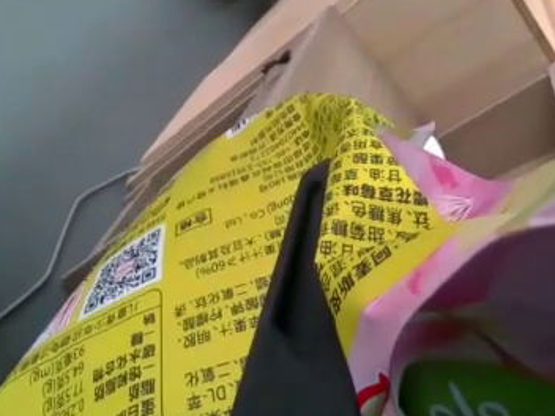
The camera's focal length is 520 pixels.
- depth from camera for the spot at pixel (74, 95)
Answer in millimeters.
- About 1347 mm from the camera.
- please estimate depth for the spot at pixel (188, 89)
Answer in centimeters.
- It's roughly 169.0 cm from the lens.
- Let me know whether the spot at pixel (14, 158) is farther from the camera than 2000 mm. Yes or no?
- No.
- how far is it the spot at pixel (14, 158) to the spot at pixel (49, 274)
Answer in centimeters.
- approx 27.5 cm
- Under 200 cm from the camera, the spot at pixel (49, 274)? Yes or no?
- Yes.
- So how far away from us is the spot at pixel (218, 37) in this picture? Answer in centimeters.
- It's about 192.3 cm away.
